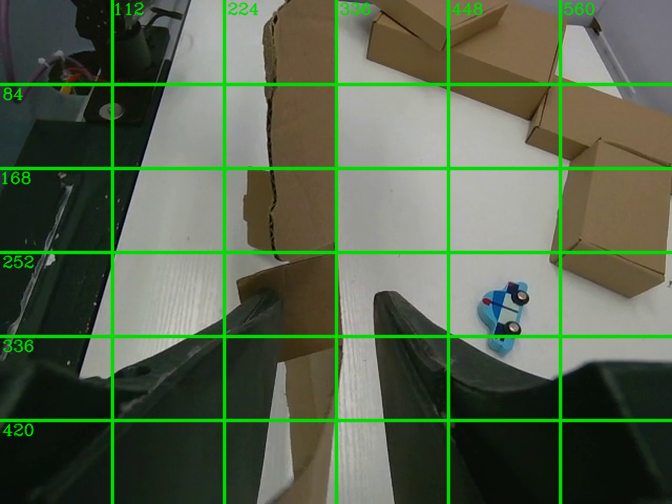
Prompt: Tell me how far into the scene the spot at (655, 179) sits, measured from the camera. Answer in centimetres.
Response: 49.0 cm

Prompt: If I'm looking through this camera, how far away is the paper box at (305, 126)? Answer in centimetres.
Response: 12.2 cm

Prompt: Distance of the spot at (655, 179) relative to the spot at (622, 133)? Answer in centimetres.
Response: 10.0 cm

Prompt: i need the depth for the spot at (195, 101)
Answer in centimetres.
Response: 55.0 cm

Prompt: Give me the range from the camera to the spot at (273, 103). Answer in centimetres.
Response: 11.8 cm

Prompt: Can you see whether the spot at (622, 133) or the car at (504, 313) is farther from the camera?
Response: the spot at (622, 133)

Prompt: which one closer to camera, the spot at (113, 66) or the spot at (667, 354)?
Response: the spot at (667, 354)

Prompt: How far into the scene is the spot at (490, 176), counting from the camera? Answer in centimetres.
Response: 53.5 cm

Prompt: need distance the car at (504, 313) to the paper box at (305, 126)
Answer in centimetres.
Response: 35.9 cm

